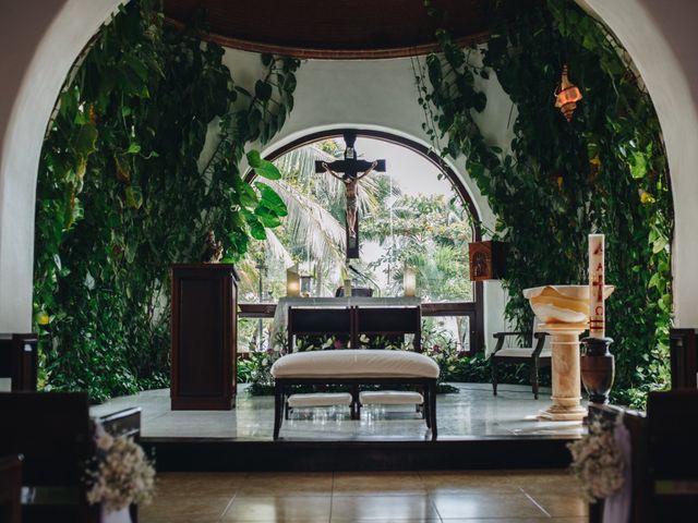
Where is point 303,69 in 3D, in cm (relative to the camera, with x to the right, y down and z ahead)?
(-54, -228, 947)

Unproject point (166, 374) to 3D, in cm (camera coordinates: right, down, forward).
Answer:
(-186, 115, 816)

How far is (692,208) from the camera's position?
4.04 m

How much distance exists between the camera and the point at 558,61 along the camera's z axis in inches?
303

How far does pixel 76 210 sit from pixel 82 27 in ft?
5.34

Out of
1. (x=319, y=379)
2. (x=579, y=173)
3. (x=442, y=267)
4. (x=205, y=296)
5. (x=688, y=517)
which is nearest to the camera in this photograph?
(x=688, y=517)

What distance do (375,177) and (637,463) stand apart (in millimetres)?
12025

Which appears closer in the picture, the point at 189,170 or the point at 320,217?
the point at 189,170

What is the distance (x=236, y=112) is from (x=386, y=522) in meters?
6.43

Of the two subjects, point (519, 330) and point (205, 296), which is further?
point (519, 330)

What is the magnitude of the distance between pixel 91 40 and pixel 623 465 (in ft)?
12.0

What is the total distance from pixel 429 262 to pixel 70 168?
784 centimetres

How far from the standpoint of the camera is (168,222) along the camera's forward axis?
8234 mm

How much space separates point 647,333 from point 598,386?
2041 millimetres

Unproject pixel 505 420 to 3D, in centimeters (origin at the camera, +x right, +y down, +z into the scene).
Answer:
(107, 109, 548)

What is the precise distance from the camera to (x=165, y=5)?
8398 millimetres

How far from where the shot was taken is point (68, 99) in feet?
14.5

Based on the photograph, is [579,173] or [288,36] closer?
[579,173]

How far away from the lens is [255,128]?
352 inches

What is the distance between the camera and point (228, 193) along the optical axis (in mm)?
8609

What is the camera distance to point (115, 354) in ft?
23.7

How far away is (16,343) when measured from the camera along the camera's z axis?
3.61m

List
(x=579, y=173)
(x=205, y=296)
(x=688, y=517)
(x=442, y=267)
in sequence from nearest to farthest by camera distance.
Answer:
1. (x=688, y=517)
2. (x=205, y=296)
3. (x=579, y=173)
4. (x=442, y=267)
